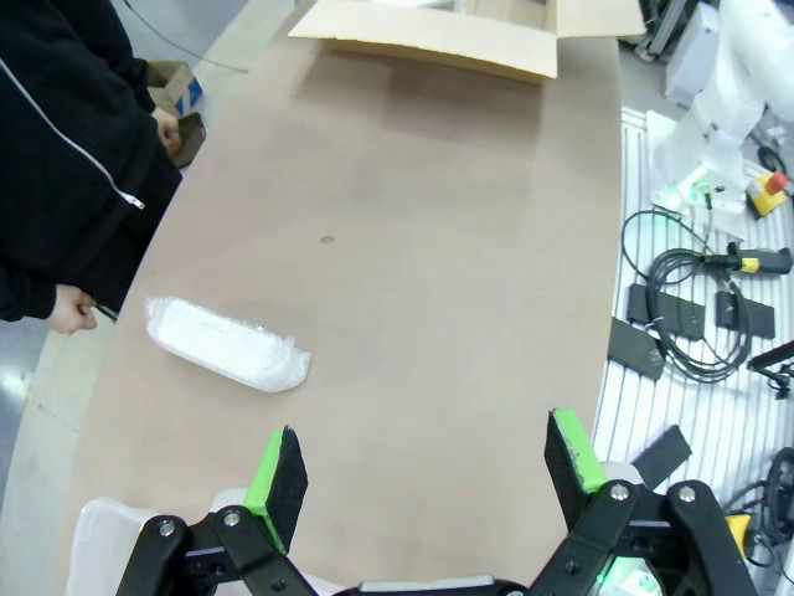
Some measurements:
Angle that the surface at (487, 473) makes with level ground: 0°
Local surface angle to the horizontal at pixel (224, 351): 2°
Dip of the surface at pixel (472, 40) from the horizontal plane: 10°
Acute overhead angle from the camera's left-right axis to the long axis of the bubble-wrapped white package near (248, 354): 17°
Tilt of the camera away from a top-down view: 19°
